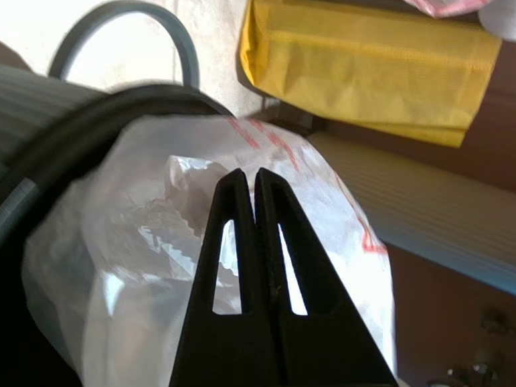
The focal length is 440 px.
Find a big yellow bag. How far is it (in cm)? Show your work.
Position in the image: (382, 69)
Endpoints: (241, 37), (484, 90)
Span in pixels = √((484 − 241)² + (90 − 37)²) = 249 px
Real span ≈ 36.6 cm
Depth = focal length × real span ÷ span in pixels = 440 × 36.6 ÷ 249 = 64.7 cm
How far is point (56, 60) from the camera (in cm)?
46.4
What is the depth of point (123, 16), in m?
0.517
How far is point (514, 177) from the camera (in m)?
0.854
